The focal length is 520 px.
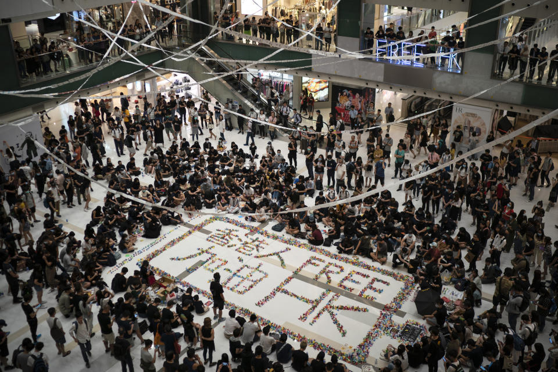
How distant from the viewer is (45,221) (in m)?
13.9

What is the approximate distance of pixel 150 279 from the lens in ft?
40.3

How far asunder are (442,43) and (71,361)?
15832 mm

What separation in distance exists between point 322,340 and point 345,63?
530 inches

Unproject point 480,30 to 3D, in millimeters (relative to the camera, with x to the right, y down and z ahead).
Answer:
(6989, -5380, 17953)

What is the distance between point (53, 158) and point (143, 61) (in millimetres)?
8007

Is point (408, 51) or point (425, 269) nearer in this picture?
point (425, 269)

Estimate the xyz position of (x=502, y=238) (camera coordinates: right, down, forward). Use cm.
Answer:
(555, 129, 1288)

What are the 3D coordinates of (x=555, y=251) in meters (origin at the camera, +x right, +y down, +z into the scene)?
(6.33, 1.49, 11.86)

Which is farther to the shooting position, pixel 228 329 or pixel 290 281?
pixel 290 281

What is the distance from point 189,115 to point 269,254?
9.76m

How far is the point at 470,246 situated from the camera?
12438 mm

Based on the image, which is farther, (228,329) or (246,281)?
(246,281)

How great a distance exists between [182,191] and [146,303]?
5.28 metres

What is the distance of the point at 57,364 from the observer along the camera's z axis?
1034 cm

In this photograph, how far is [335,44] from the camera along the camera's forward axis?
21672mm

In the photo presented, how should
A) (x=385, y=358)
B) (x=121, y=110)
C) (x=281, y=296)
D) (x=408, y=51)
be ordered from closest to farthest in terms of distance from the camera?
(x=385, y=358), (x=281, y=296), (x=408, y=51), (x=121, y=110)

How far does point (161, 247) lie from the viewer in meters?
14.3

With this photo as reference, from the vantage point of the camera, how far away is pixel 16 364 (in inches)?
375

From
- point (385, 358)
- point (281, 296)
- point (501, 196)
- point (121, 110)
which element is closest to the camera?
point (385, 358)

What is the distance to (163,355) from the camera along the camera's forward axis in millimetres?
10477

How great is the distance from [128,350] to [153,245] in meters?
4.82

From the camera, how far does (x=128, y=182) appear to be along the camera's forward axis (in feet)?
54.2
